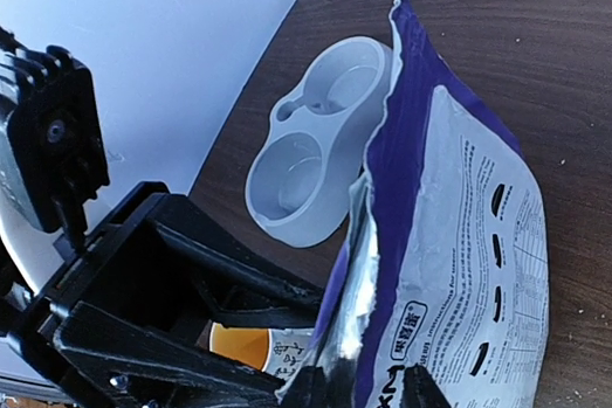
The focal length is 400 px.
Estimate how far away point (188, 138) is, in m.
0.73
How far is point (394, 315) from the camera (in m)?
0.13
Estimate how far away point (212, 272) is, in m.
0.15
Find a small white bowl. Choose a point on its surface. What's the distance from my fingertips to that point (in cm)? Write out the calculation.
Where the fingertips would meet: pixel (363, 382), depth ≈ 9.2 cm
Small white bowl: pixel (306, 167), depth ≈ 54.8 cm
Ahead = object depth − fingertip depth = 54.8 − 9.2 = 45.6 cm
Right of the fingertips ≈ -7.2 cm
Down from the fingertips ≈ -5.8 cm
Distance = √(ahead² + right² + down²) = √(45.6² + (-7.2)² + (-5.8)²) = 46.5 cm
